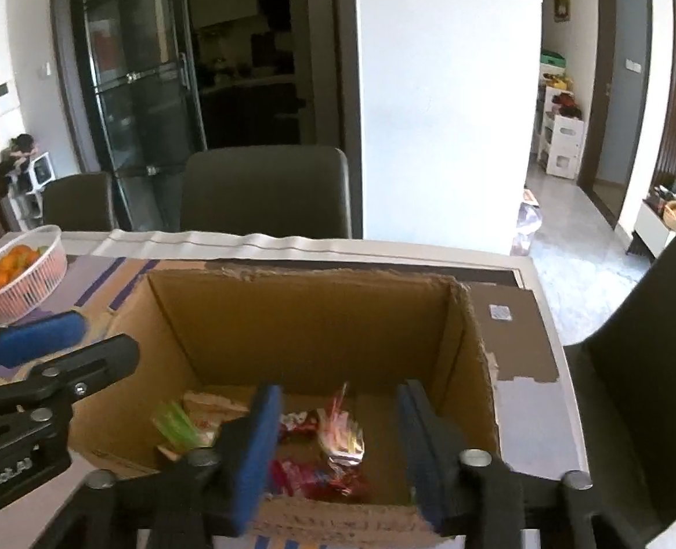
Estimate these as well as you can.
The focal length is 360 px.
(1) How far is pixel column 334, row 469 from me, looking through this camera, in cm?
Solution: 25.0
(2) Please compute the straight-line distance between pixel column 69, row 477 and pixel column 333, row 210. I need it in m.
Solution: 0.592
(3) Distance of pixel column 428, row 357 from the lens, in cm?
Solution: 27.2
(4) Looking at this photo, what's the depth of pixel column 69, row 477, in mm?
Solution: 243
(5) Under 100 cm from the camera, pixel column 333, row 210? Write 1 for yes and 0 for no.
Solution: 1
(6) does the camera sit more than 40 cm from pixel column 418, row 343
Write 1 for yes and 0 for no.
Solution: 0
